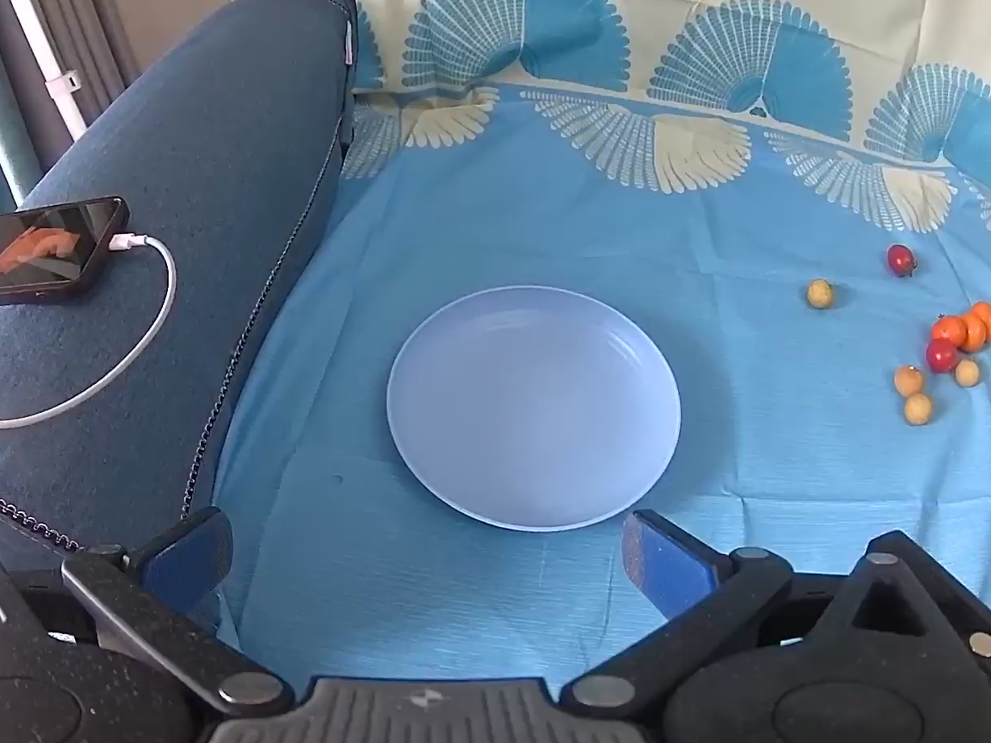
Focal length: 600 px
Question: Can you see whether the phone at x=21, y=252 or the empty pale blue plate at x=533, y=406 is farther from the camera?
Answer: Looks like the empty pale blue plate.

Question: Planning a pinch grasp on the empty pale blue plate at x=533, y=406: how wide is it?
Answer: About 193 millimetres.

